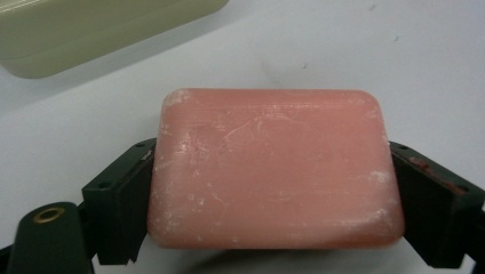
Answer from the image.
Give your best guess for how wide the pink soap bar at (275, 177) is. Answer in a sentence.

The physical width of the pink soap bar at (275, 177) comes out to 4.6 cm.

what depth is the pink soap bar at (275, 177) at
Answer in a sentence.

Relative to the camera, the pink soap bar at (275, 177) sits at a depth of 6.9 cm.

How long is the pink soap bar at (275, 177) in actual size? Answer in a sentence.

At its longest, the pink soap bar at (275, 177) measures roughly 6.9 cm.

